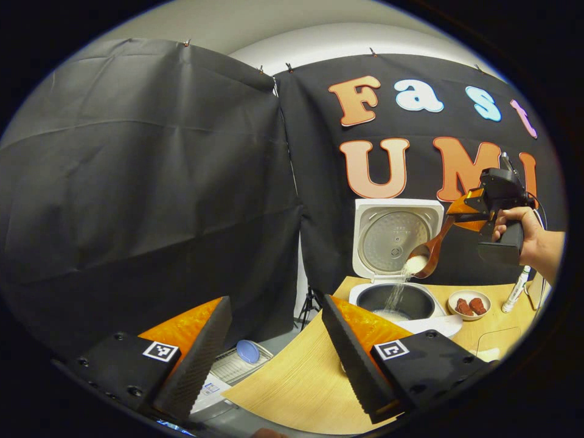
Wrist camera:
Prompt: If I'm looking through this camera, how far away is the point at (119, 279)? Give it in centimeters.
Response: 33.4

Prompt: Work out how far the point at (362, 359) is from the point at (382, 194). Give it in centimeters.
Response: 86.2

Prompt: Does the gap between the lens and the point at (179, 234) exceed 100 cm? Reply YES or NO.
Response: NO

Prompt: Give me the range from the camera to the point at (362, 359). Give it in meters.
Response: 0.063

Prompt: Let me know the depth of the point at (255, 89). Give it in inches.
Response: 32.5

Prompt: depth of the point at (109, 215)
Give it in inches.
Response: 12.4

